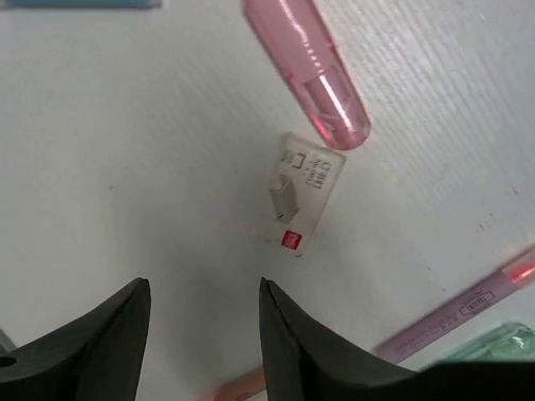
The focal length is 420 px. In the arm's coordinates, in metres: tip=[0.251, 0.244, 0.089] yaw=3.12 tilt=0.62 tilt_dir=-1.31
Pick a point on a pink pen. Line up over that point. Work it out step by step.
Pink pen: at (280, 13)
Spot straight below the gripper: (239, 230)
Gap right in the picture ≈ 0.018 m
Gap up in the picture ≈ 0.103 m
Picture right, in the arm's axes = (cos(yaw), sin(yaw)) = (cos(3.12), sin(3.12)) = (-1.000, 0.022)
Picture up, in the arm's axes = (-sin(yaw), cos(yaw)) = (-0.022, -1.000)
Move = gap right × picture right + gap up × picture up = 0.018 × (-1.000, 0.022) + 0.103 × (-0.022, -1.000) = (-0.020, -0.103) m
New position = tip + move = (0.251, 0.244) + (-0.020, -0.103) = (0.231, 0.141) m
Length of the move = √((-0.020)² + (-0.103)²) = 0.105 m
Lined up before moving (within 0.02 m)? 0.105 ≥ 0.02, so no
